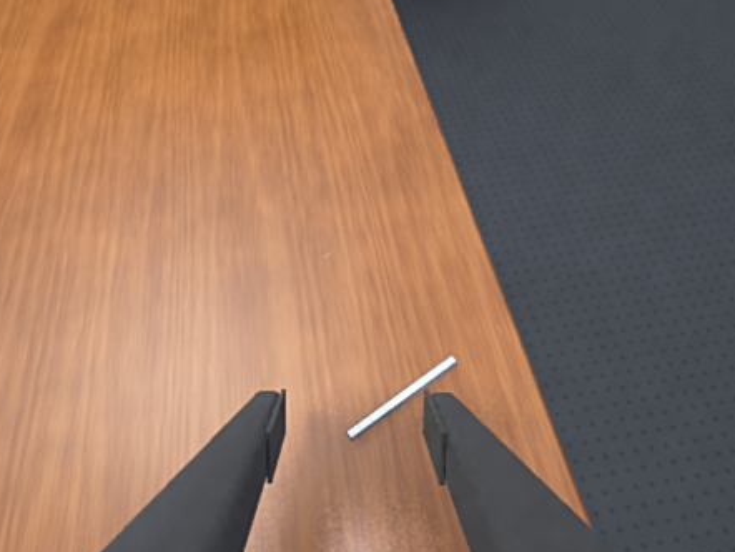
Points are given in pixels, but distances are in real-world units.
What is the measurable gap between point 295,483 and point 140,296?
0.393 feet

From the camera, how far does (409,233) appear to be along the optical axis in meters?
0.26

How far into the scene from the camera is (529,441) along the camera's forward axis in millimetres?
209

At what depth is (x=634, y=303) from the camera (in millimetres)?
1048

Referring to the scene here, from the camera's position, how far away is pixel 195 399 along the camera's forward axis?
216 mm

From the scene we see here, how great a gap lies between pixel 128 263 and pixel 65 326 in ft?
0.14

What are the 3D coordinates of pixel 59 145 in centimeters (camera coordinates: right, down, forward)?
(-19.2, -8.1, 29.7)

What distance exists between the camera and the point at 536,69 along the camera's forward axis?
1.45 meters

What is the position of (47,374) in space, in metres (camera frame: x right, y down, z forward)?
(-0.147, 0.045, 0.220)

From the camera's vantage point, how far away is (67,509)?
192 mm

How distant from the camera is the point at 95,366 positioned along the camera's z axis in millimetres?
223

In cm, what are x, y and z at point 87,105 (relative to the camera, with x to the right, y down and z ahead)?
(-18.6, -11.3, 31.6)

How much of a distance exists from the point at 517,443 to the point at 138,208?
0.749 ft

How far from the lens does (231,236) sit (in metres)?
0.26

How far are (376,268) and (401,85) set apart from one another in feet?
0.48

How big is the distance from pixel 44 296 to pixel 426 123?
236 millimetres

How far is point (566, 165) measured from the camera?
4.106ft
